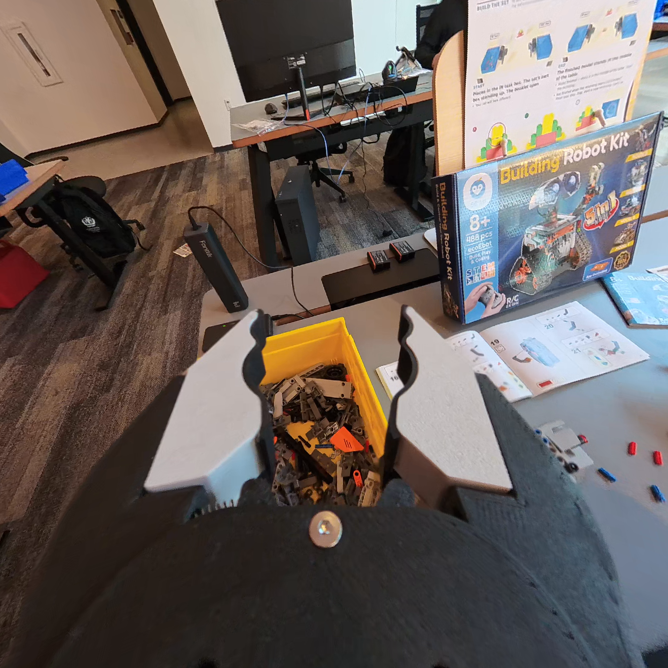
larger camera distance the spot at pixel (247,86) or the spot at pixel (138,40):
The spot at pixel (138,40)
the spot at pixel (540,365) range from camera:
0.4 metres
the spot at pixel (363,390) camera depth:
0.4 metres
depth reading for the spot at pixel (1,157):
1.9 metres
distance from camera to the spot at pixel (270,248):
1.8 metres
